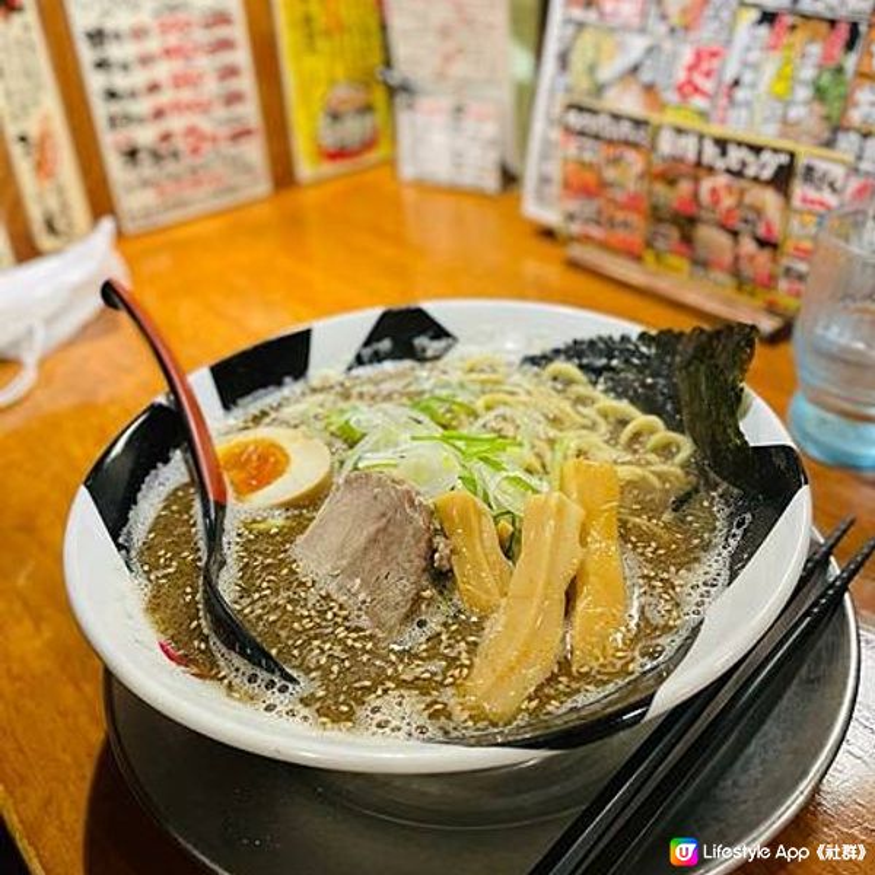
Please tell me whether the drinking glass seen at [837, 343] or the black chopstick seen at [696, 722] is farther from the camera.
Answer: The more distant is the drinking glass.
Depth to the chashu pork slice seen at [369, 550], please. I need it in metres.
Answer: I'd estimate 0.442 metres.
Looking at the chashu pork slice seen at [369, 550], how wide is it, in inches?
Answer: Just about 1.6 inches.
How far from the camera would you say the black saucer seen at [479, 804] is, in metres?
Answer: That's 0.419 metres.
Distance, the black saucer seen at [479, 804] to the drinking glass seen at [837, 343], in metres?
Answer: It comes to 0.241 metres.
